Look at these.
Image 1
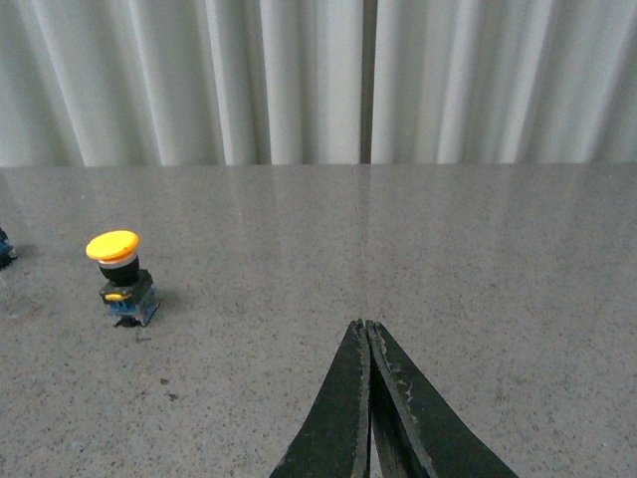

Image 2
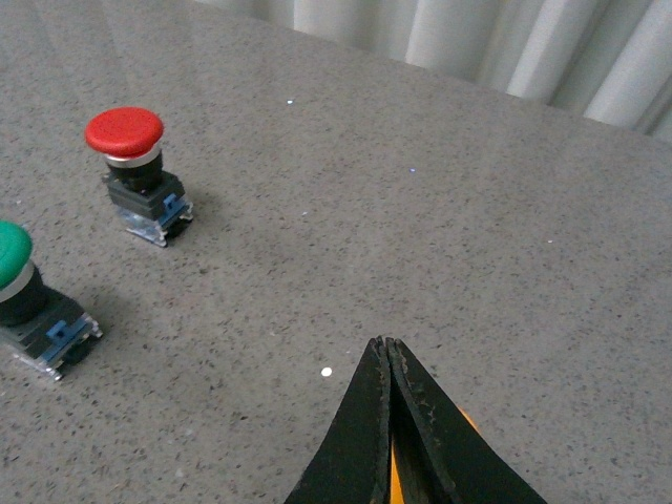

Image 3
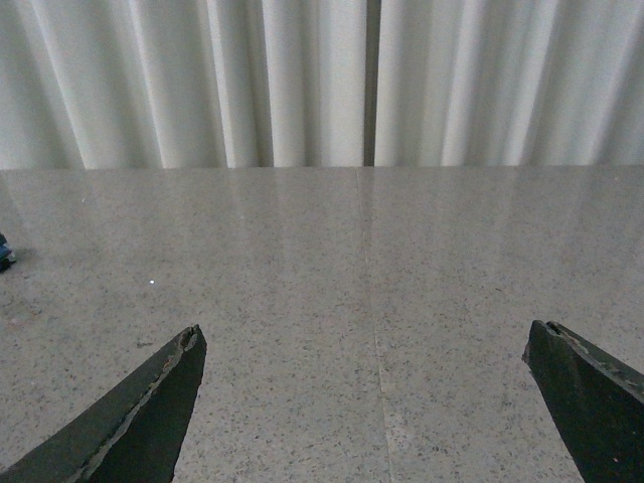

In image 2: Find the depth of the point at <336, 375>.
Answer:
roughly 0.220 m
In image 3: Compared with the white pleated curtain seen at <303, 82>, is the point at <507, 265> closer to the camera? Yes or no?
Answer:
yes
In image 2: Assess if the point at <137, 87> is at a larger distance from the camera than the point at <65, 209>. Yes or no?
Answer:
yes
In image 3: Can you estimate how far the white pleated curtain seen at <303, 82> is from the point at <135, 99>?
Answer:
roughly 0.300 m
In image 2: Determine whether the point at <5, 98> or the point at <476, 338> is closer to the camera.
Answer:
the point at <476, 338>
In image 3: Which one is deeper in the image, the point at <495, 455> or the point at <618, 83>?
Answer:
the point at <618, 83>
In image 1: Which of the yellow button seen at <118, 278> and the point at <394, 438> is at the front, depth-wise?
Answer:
the point at <394, 438>
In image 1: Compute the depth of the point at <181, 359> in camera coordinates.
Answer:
roughly 0.306 m
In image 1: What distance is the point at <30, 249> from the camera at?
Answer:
roughly 0.452 m
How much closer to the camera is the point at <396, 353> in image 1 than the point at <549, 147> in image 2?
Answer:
0.292 m
